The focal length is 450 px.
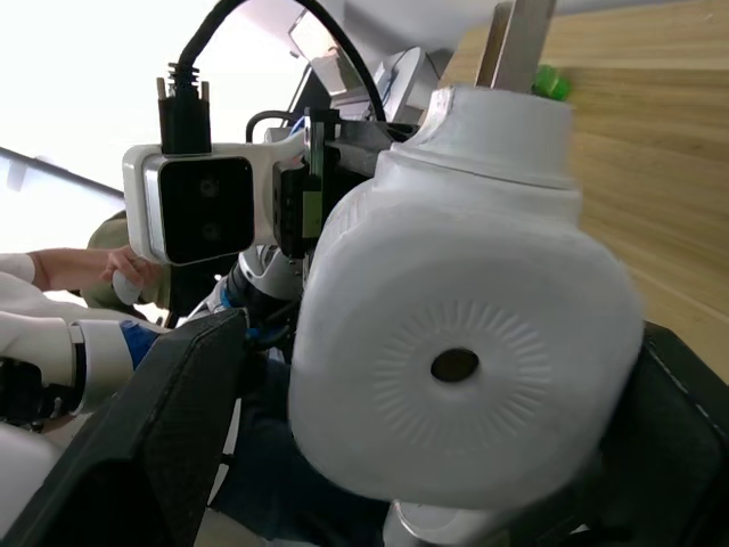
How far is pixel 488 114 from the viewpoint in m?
0.069

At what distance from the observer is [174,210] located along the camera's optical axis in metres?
0.178

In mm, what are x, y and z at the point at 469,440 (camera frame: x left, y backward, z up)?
(-19, -80, -31)

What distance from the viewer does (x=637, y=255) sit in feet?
0.998

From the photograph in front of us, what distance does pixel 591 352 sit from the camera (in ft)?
0.231

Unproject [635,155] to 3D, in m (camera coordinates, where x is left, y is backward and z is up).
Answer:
(-0.207, -0.330, 0.088)

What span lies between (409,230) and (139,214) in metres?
0.157

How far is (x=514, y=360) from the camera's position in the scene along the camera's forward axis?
0.237ft

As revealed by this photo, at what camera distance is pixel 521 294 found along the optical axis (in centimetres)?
6.8

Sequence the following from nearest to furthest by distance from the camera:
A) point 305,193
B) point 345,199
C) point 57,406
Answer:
point 345,199 → point 305,193 → point 57,406

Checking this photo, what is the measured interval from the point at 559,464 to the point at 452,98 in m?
0.067

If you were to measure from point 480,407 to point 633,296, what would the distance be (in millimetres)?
32

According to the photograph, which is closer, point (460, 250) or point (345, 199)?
point (460, 250)

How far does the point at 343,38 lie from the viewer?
0.672 feet

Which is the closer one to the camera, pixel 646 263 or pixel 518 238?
pixel 518 238

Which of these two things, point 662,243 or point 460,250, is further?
point 662,243

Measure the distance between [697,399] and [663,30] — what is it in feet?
1.318

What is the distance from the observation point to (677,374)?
66mm

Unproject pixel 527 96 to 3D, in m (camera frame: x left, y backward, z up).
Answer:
(-0.027, -0.071, 0.029)

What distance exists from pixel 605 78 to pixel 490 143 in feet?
1.296

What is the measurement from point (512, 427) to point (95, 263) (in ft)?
3.403

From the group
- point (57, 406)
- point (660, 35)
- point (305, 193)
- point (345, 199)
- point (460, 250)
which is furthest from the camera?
point (660, 35)

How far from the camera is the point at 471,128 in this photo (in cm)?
7.0
